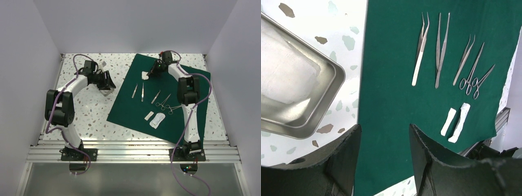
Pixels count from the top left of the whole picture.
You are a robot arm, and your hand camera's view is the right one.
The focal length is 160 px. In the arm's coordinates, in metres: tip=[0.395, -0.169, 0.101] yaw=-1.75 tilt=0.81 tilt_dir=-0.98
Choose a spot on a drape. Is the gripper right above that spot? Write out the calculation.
Drape: at (387, 102)
Going straight down, the gripper lands at: (347, 101)
Offset right in the image ≈ 0.066 m
Offset up in the image ≈ -0.016 m
Image right, in the arm's axes = (cos(yaw), sin(yaw)) = (cos(-1.75), sin(-1.75)) = (-0.178, -0.984)
Image up, in the arm's axes = (-sin(yaw), cos(yaw)) = (0.984, -0.178)
Move = offset right × image right + offset up × image up = 0.066 × (-0.178, -0.984) + (-0.016) × (0.984, -0.178) = (-0.027, -0.062) m
Target = tip + move = (0.395, -0.169) + (-0.027, -0.062) = (0.368, -0.231) m
Distance to move = √((-0.027)² + (-0.062)²) = 0.068 m
Lined up (within 0.02 m)? 0.068 ≥ 0.02, so no
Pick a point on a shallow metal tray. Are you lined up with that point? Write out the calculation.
Shallow metal tray: at (297, 81)
Going straight down, the gripper lands at: (347, 101)
Offset right in the image ≈ -0.056 m
Offset up in the image ≈ 0.035 m
Image right, in the arm's axes = (cos(yaw), sin(yaw)) = (cos(-1.75), sin(-1.75)) = (-0.178, -0.984)
Image up, in the arm's axes = (-sin(yaw), cos(yaw)) = (0.984, -0.178)
Move = offset right × image right + offset up × image up = -0.056 × (-0.178, -0.984) + 0.035 × (0.984, -0.178) = (0.044, 0.049) m
Target = tip + move = (0.395, -0.169) + (0.044, 0.049) = (0.439, -0.120) m
Distance to move = √(0.044² + 0.049²) = 0.066 m
Lined up (within 0.02 m)? 0.066 ≥ 0.02, so no
